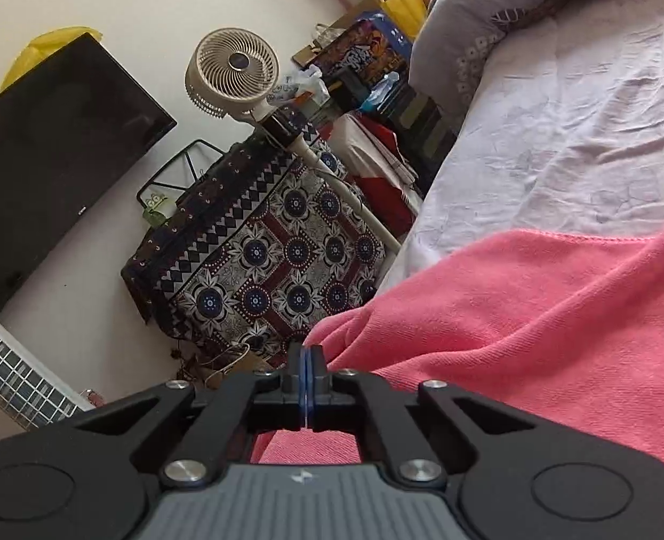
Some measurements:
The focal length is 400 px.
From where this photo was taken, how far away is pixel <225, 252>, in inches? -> 43.3 inches
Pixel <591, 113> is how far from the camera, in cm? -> 27.6 centimeters
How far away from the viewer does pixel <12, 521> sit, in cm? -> 3.6 centimeters
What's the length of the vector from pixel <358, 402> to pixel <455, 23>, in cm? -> 68.2 centimeters
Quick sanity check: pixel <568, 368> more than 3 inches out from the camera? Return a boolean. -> true
